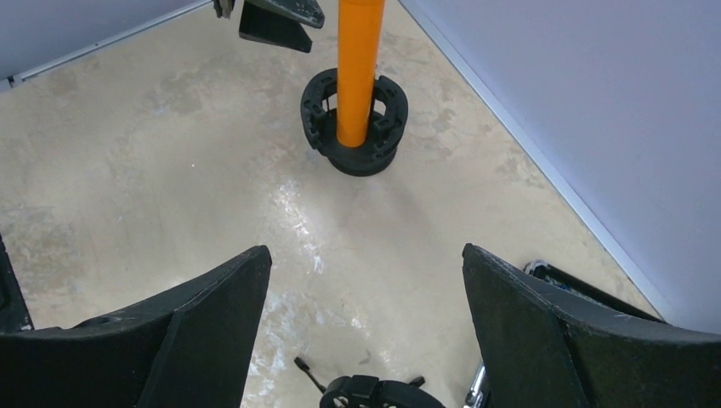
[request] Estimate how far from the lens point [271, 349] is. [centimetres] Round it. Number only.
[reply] 47
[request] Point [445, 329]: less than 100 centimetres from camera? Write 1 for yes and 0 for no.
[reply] 1
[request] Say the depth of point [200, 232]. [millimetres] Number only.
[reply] 510
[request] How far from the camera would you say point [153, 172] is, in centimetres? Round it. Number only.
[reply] 53
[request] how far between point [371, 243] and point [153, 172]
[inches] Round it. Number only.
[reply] 13
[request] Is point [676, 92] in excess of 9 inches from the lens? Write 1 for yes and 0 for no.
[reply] 1
